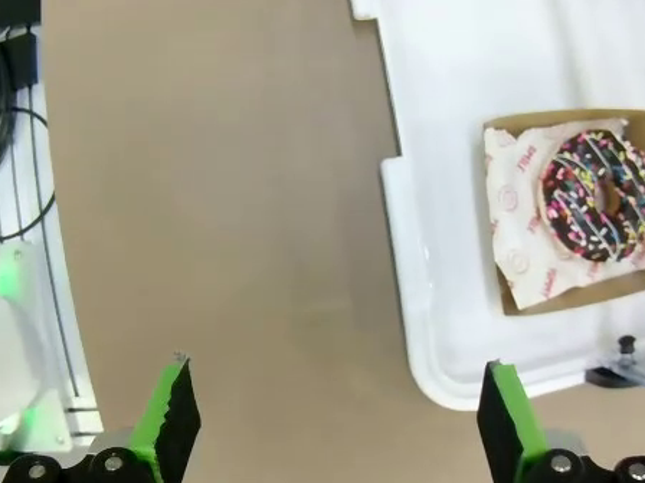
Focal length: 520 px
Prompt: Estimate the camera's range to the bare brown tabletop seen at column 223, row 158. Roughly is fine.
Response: 14 inches

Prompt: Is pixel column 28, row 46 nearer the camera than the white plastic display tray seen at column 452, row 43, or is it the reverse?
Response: the white plastic display tray seen at column 452, row 43

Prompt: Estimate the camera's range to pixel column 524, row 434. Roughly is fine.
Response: 4 inches

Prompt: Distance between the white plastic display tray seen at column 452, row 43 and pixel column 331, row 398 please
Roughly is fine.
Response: 11 inches

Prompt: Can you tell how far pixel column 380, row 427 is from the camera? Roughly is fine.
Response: 15 inches

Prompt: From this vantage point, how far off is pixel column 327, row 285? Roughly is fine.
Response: 14 inches

